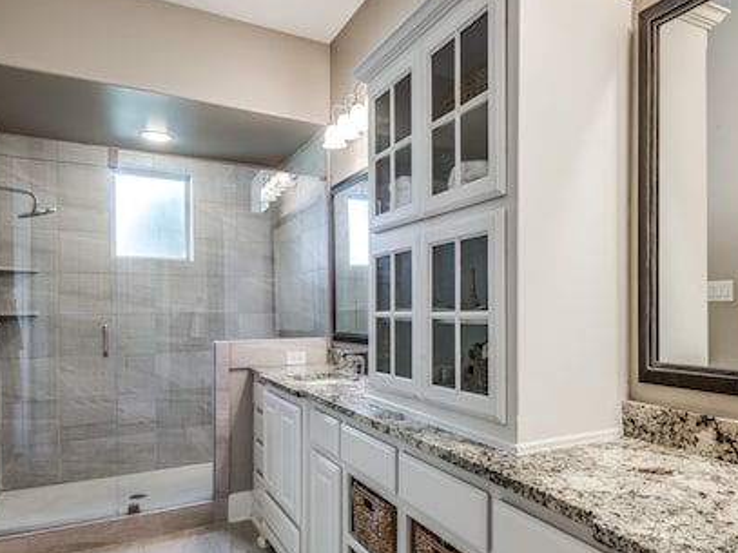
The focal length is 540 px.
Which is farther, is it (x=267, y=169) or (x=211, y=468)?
(x=267, y=169)

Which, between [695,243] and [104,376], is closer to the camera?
[695,243]

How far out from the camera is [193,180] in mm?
3976

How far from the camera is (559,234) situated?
53.7 inches

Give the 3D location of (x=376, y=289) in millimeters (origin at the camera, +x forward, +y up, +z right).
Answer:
(2115, -54, 38)

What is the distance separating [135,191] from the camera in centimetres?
389

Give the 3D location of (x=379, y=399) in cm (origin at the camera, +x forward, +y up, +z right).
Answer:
(198, -46, 5)

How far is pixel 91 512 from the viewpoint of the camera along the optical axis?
10.2ft

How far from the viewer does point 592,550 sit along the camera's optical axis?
88 centimetres

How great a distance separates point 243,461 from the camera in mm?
3213

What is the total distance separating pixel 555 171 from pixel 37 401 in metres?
3.60

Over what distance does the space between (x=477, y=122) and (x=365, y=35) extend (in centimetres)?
180

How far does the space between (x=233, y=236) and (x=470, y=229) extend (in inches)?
111

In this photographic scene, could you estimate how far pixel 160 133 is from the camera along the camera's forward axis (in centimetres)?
369

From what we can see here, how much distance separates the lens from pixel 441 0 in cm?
162

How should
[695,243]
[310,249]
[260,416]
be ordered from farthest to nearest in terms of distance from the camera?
1. [310,249]
2. [260,416]
3. [695,243]

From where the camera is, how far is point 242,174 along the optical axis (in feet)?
13.2

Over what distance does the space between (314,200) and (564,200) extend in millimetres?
2443

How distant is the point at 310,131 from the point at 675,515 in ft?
10.4

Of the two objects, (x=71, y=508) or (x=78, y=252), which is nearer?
(x=71, y=508)

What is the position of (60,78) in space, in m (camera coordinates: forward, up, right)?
(2.95, 0.97, -1.50)

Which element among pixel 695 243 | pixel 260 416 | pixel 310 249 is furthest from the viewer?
pixel 310 249

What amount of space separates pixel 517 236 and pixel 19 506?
10.8 ft
